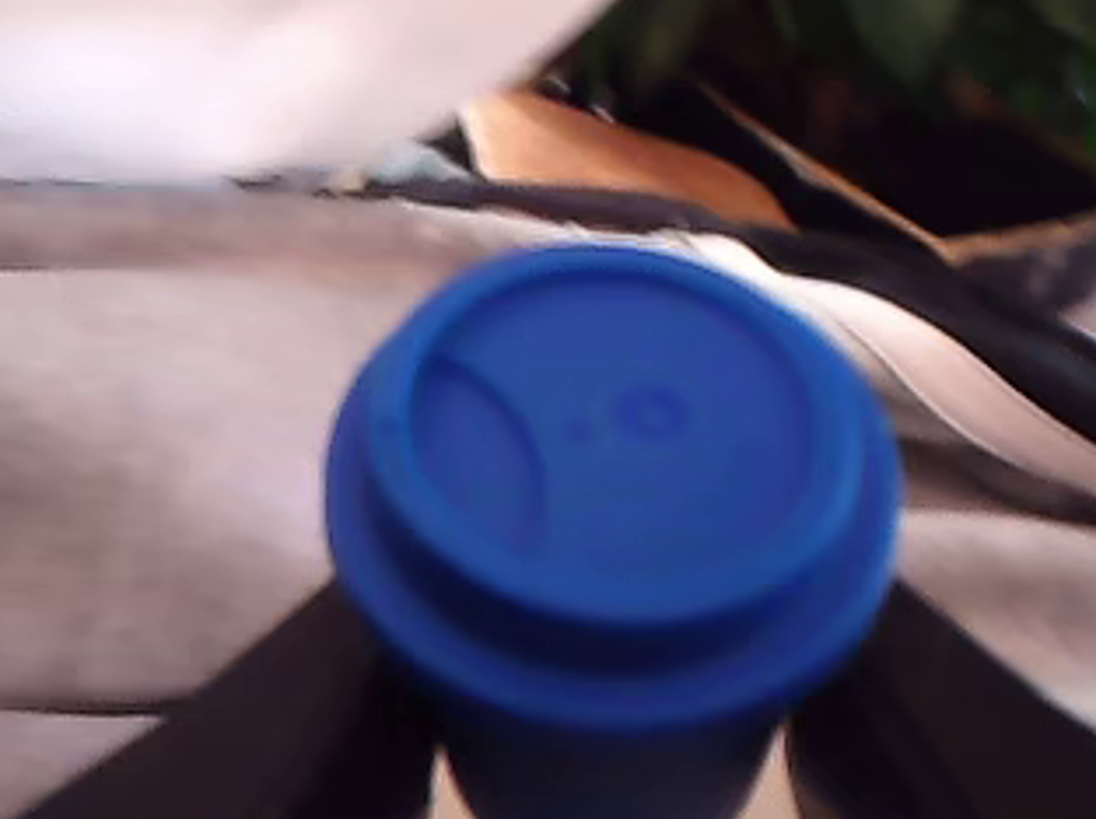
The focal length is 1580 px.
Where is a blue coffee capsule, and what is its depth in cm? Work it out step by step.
Pixel: (614, 512)
Edges: (359, 376), (808, 693)
Span in the image = √((808 - 359)² + (693 - 376)²) = 550 px
True span ≈ 3.1 cm
Distance = focal length × true span / span in the image = 1580 × 3.1 / 550 = 8.9 cm
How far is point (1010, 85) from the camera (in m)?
0.584
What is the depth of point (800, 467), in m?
0.090
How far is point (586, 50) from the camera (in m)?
0.474
